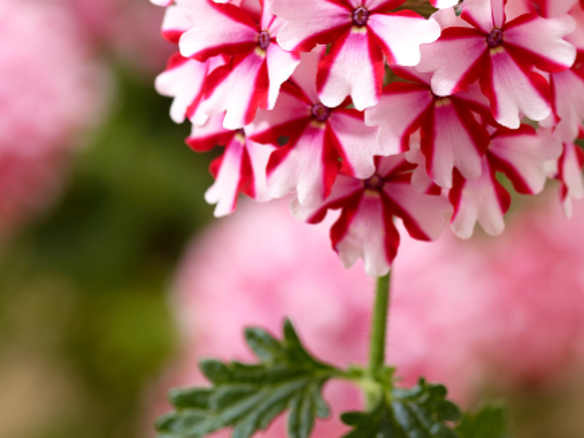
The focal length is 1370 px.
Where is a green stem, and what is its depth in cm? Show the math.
Pixel: (379, 335)
Opposite edges: (371, 409), (390, 270)
Span in pixels = √((390 - 371)² + (409 - 270)²) = 140 px
Real span ≈ 1.8 cm
Depth = focal length · real span / span in pixels = 1370 · 1.8 / 140 = 17.6 cm
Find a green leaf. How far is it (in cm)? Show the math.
Pixel: (407, 414)
Opposite edges: (345, 423), (457, 406)
Span in pixels = √((457 - 345)² + (423 - 406)²) = 113 px
Real span ≈ 1.4 cm
Depth = focal length · real span / span in pixels = 1370 · 1.4 / 113 = 17.0 cm
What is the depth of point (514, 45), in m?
0.159
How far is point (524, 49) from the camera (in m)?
0.160
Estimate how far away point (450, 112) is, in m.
0.159
